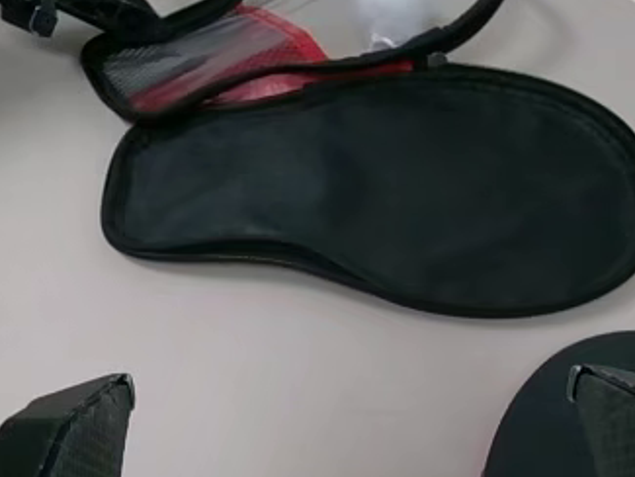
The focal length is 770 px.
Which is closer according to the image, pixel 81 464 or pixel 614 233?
pixel 81 464

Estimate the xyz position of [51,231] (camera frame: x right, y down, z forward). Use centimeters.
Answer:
(-12.6, -0.3, 36.2)

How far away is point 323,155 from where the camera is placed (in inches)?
15.11

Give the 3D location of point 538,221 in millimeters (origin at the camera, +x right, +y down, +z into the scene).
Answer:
(99, -7, 357)

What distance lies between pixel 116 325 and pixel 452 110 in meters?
0.202

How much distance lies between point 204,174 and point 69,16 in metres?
0.193

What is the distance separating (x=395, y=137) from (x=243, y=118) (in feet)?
0.260

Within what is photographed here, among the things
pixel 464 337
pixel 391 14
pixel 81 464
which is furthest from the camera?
pixel 391 14

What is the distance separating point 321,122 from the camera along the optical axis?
400 mm

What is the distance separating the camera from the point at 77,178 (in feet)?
1.278

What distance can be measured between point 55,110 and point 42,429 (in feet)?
1.267

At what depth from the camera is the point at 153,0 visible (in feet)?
1.681

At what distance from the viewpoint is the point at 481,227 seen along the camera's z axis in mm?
353

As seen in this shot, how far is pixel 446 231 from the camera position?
0.352m

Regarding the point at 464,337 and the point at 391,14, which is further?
the point at 391,14

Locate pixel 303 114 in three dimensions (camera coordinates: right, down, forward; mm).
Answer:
(-8, -62, 405)

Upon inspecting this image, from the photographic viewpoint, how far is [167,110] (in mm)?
409

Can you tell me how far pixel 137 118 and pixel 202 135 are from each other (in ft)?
0.131

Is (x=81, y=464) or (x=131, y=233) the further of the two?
(x=131, y=233)

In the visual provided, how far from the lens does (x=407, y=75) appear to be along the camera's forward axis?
0.422 meters

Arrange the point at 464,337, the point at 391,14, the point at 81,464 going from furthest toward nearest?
the point at 391,14 > the point at 464,337 > the point at 81,464

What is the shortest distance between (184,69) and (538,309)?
0.243 meters

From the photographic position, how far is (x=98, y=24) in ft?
1.501
